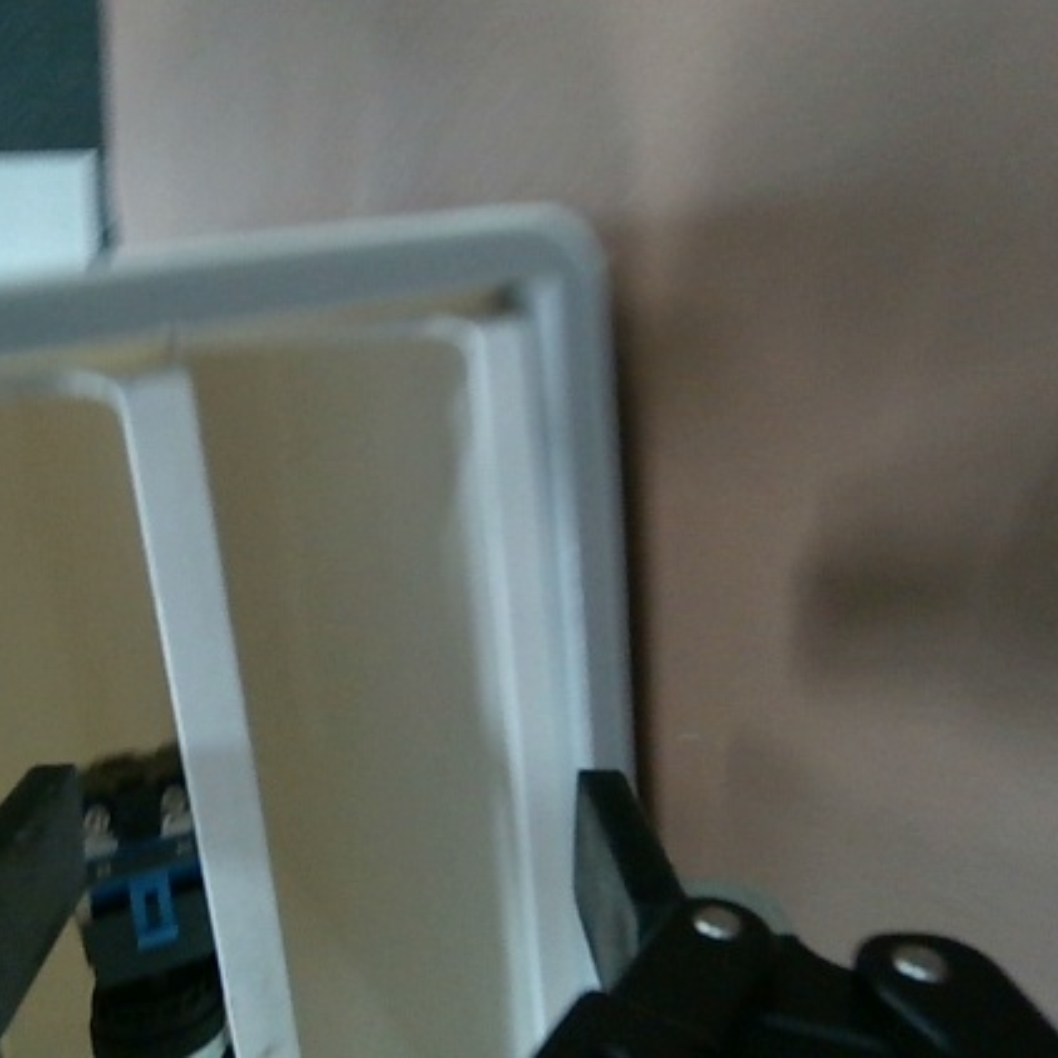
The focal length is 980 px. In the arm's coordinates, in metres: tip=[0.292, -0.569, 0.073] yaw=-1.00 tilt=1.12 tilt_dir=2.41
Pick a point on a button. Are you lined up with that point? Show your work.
Button: pixel (149, 906)
Where the gripper would land if it went straight down: (680, 709)
Error right in the picture ≈ -0.044 m
Error up in the picture ≈ -0.041 m
Picture right, in the arm's axes = (cos(yaw), sin(yaw)) = (cos(-1.00), sin(-1.00)) = (0.540, -0.841)
Picture up, in the arm's axes = (-sin(yaw), cos(yaw)) = (0.841, 0.540)
Move = error right · picture right + error up · picture up = -0.044 · (0.540, -0.841) + (-0.041) · (0.841, 0.540) = (-0.058, 0.015) m
Goal = tip + move = (0.292, -0.569) + (-0.058, 0.015) = (0.234, -0.554) m
Length of the move = √((-0.058)² + 0.015²) = 0.060 m
Lined up (within 0.02 m)? 0.060 ≥ 0.02, so no
